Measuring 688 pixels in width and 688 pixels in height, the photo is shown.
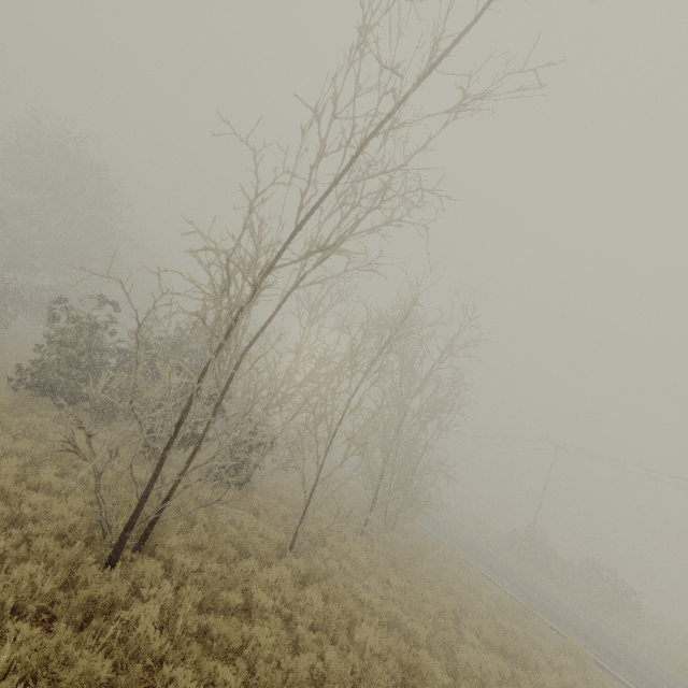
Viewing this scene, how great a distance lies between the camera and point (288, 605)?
7.79m

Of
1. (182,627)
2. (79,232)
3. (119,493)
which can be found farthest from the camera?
(79,232)

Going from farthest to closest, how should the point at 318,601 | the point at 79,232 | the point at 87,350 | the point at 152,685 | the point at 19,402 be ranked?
the point at 79,232, the point at 87,350, the point at 19,402, the point at 318,601, the point at 152,685

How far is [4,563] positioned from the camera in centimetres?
550

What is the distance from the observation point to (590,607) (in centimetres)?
2386

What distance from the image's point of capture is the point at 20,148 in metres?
25.5

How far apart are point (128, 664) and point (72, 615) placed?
1247 mm

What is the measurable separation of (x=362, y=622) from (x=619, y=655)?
50.6 feet

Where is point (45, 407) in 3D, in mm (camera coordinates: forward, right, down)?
(12641, -10962, 2350)

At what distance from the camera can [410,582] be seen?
13.0 m

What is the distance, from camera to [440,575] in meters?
15.0

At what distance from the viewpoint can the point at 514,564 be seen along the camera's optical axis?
28.8m

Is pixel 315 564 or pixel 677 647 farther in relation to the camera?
pixel 677 647

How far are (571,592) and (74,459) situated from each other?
33793 millimetres

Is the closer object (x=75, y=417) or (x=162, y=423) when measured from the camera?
(x=75, y=417)

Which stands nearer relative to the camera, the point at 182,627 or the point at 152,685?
the point at 152,685

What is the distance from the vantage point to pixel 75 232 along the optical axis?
30.6 m

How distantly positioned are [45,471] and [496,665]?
40.2 feet

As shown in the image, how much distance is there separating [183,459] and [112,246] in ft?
87.8

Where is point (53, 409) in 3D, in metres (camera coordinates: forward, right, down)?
(12.85, -10.86, 2.43)
